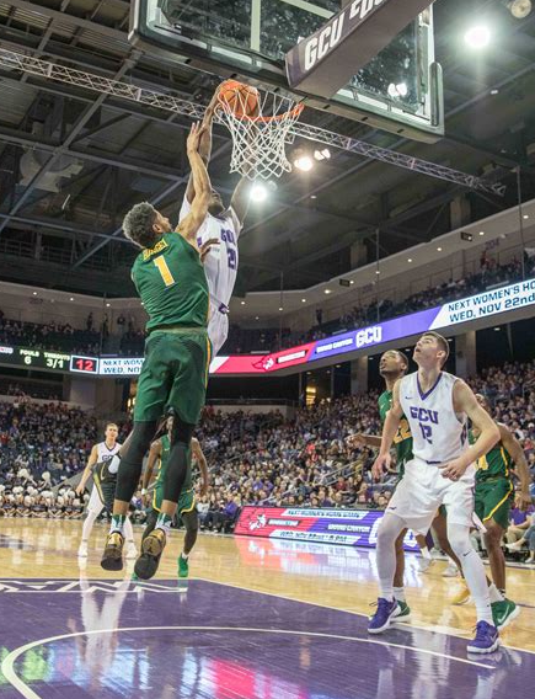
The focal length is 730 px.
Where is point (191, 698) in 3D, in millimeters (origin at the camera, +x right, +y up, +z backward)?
(-322, -1471, -3113)

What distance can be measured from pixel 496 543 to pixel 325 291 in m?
26.8

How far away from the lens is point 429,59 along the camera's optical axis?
6918 millimetres

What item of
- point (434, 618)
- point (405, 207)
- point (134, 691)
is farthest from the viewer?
point (405, 207)

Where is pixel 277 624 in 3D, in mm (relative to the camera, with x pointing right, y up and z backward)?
(69, -1927, -5158)

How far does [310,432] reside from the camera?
1089 inches

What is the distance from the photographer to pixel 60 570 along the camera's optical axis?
8.34 m

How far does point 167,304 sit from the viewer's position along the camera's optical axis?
13.7 ft

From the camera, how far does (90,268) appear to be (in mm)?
29733

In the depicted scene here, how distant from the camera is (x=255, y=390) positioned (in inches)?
1403

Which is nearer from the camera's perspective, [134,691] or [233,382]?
[134,691]

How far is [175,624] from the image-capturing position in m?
4.90

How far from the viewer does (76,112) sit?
19079mm

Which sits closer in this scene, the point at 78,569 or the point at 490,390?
the point at 78,569

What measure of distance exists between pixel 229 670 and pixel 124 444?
137cm

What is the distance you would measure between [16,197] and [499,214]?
1565 cm

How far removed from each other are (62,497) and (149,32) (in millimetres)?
21703

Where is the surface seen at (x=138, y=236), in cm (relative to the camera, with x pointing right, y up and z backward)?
(-75, 65, -422)

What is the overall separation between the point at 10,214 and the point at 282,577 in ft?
57.9

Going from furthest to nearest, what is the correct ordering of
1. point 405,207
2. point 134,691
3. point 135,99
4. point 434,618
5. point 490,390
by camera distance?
point 405,207 → point 490,390 → point 135,99 → point 434,618 → point 134,691

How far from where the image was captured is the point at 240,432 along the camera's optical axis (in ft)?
104

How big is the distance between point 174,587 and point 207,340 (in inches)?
144

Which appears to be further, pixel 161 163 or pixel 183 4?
pixel 161 163
